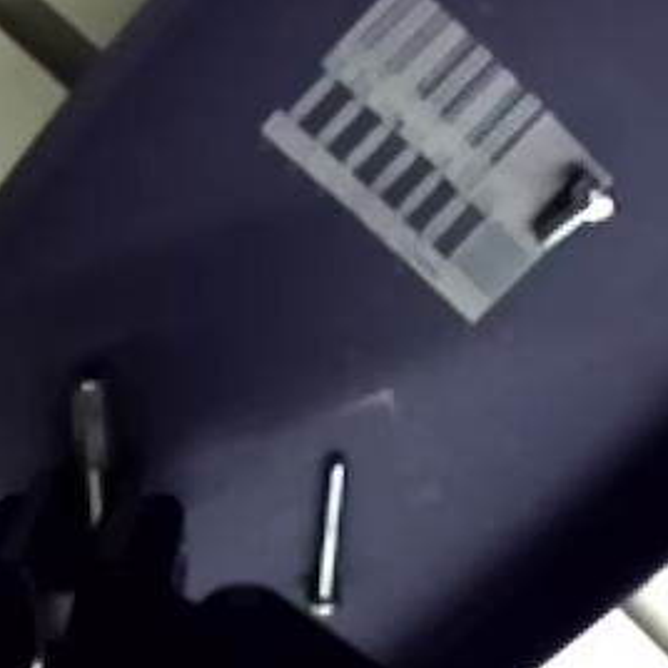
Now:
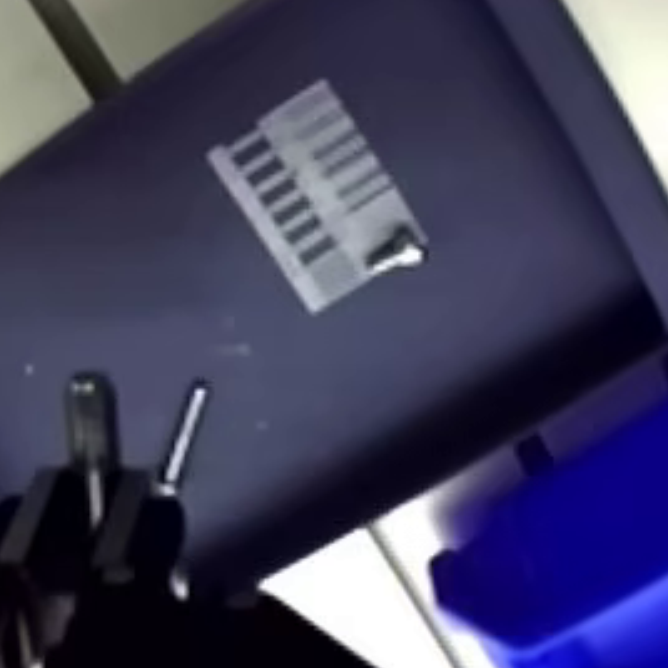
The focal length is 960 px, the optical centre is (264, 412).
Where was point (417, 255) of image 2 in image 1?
[607, 205]
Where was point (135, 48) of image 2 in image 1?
[114, 5]
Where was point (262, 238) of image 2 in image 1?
[374, 230]
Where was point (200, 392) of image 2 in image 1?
[338, 471]
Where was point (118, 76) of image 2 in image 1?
[95, 45]
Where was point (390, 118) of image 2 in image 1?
[518, 11]
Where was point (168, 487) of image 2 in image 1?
[323, 606]
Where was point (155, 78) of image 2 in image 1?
[149, 29]
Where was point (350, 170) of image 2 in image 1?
[478, 101]
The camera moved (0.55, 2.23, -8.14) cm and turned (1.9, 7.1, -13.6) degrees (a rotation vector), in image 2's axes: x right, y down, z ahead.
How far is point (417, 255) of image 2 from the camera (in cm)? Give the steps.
In image 1: (607, 205)
Lens distortion: too large to triangulate
Depth by eye ≈ 23.6 cm
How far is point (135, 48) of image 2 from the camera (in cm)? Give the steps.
In image 1: (114, 5)
Lens distortion: too large to triangulate
Depth by eye ≈ 23.4 cm
